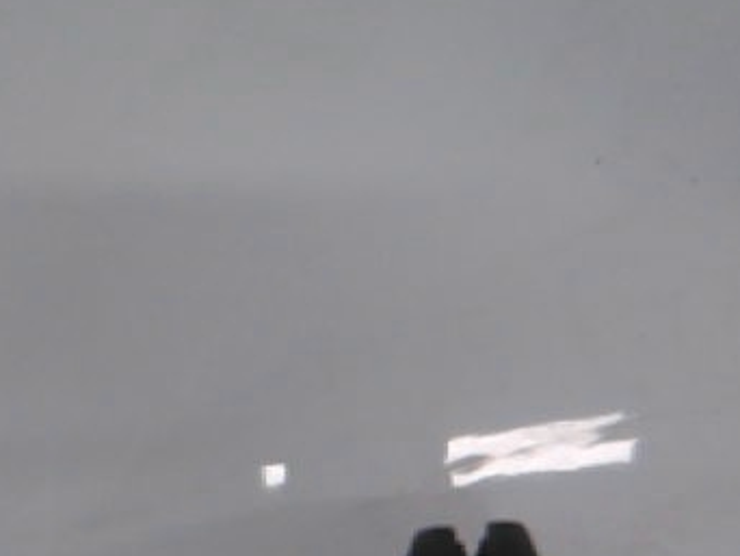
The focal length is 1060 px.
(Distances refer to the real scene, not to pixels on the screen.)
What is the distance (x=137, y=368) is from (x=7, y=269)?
24mm

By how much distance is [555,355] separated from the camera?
0.530 ft

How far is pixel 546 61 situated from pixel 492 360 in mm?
47

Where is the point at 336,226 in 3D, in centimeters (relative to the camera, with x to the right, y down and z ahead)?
(-0.5, -0.8, 16.3)

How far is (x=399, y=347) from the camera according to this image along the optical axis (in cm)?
16.3

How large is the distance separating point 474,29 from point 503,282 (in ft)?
0.129

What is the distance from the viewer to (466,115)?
163 mm

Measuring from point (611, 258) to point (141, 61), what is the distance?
0.077 meters

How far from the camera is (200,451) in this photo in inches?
6.42

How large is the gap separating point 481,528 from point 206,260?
0.191ft

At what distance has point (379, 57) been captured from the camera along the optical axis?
6.46 inches

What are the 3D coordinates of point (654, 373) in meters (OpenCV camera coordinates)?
(0.044, 0.015, 0.161)

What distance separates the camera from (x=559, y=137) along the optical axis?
16.2 centimetres

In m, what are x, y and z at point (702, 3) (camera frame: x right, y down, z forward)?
(0.052, -0.043, 0.163)

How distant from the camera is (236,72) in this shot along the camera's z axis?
16.5 centimetres

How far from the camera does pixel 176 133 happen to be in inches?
6.49

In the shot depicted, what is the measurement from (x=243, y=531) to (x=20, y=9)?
0.279 ft

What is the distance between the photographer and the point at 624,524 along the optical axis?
6.31 inches
